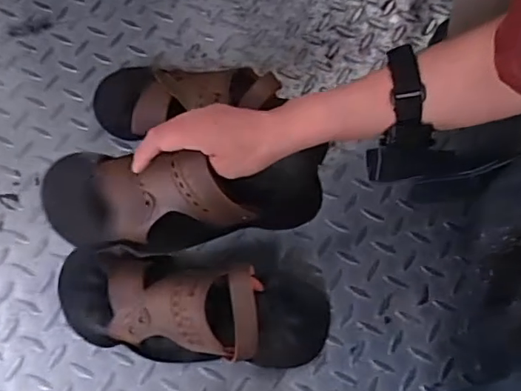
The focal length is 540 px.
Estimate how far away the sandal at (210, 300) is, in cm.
57.5
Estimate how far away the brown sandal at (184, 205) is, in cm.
50.9
